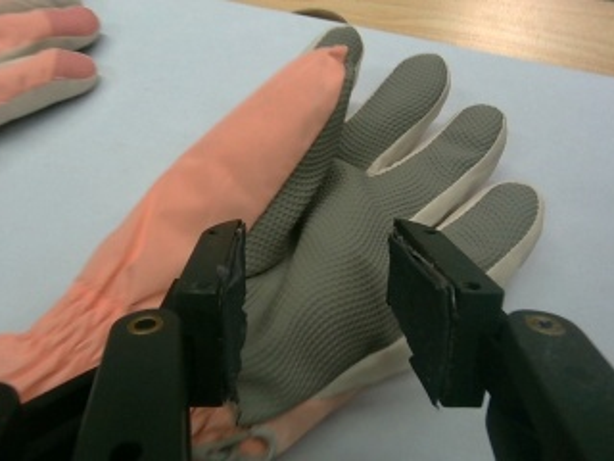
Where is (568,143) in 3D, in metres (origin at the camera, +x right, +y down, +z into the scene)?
(0.112, -0.037, 0.184)

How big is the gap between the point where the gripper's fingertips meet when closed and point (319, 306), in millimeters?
19

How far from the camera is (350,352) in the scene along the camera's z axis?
0.316 ft

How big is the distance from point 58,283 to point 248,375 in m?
0.109

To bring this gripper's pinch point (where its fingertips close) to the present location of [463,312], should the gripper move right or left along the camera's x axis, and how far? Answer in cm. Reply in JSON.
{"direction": "right", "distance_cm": 2.4}

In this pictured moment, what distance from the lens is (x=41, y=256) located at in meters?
0.164

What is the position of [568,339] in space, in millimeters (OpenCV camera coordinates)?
(40, 16, 65)

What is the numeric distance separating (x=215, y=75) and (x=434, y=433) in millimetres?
189

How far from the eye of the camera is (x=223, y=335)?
7.1 centimetres

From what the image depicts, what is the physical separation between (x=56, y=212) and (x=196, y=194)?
9.5 cm

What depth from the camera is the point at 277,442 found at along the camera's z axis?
0.098m

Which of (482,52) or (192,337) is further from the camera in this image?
(482,52)

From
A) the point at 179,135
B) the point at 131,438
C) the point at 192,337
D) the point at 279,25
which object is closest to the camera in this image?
the point at 131,438

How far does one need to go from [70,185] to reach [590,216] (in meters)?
0.217

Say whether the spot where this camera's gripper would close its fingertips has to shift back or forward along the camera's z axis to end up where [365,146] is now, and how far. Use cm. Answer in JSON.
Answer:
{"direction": "forward", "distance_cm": 4.2}

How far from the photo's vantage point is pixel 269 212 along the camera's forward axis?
0.123 m

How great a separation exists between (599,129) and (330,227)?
0.147 metres

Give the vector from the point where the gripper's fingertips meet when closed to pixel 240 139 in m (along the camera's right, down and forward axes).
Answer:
(-0.023, -0.037, 0.016)

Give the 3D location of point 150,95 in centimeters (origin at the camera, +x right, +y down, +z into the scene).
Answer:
(-8.1, -7.0, 21.1)

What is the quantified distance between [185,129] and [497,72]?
0.509 ft

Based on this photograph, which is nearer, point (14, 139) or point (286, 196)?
point (286, 196)

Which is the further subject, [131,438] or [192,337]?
[192,337]

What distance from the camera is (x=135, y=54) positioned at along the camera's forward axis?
0.227 m

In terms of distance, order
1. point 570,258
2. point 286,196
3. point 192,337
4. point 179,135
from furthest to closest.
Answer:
1. point 179,135
2. point 570,258
3. point 286,196
4. point 192,337

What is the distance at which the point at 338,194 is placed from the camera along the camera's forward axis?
0.129m

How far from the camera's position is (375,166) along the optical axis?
15.4 centimetres

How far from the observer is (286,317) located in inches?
3.76
